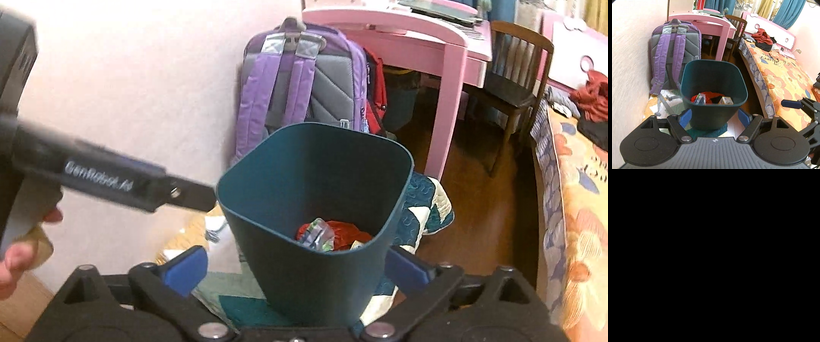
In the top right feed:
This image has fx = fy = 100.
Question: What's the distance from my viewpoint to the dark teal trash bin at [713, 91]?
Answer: ~53.3 cm

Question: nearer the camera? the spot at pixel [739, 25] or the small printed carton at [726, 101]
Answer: The small printed carton at [726, 101]

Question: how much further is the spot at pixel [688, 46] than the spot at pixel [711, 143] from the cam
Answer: ~41.3 cm

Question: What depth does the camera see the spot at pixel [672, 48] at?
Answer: ~45.4 cm

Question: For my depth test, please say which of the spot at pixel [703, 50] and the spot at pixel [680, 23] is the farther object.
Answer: The spot at pixel [703, 50]

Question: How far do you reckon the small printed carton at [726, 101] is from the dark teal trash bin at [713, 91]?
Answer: ~13.4 cm

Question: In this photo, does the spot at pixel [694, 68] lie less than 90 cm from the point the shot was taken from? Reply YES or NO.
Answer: YES

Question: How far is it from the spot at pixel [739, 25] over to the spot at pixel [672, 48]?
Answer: ~145.7 cm

